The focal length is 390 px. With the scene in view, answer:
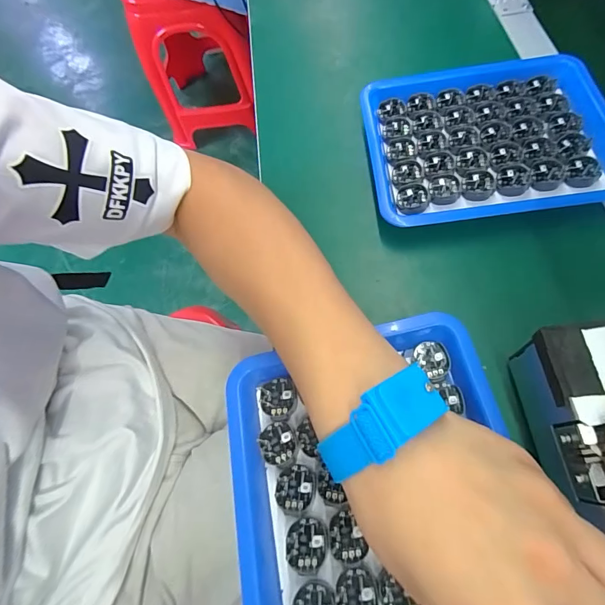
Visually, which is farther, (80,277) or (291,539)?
(80,277)

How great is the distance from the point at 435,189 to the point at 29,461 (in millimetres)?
391

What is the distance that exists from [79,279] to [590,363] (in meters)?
0.550

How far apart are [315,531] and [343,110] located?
14.72 inches

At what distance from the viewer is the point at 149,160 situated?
256mm

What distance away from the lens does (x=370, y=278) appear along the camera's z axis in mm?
323

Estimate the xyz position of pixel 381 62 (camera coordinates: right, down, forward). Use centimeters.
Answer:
(9.1, -27.5, 41.2)

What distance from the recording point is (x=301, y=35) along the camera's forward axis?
18.27 inches

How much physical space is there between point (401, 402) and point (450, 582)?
0.065 meters

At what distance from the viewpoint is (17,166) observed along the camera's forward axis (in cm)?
21.1

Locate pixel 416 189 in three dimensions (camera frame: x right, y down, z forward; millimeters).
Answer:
(103, -102, 331)

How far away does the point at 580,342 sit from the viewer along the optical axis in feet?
0.664

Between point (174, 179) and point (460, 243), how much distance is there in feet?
0.746

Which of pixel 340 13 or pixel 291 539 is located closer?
pixel 291 539

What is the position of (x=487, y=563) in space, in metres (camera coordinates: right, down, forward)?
(0.070, 0.095, 0.155)

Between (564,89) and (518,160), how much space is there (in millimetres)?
100

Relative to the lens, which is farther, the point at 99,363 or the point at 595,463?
the point at 99,363

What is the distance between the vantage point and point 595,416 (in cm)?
19.2

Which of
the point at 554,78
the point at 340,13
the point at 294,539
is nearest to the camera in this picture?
the point at 294,539

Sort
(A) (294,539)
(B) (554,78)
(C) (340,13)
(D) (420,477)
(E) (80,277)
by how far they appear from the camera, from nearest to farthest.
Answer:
(D) (420,477) → (A) (294,539) → (B) (554,78) → (C) (340,13) → (E) (80,277)

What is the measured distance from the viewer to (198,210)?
274mm

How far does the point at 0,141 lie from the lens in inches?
8.06

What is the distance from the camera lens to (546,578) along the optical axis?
150mm
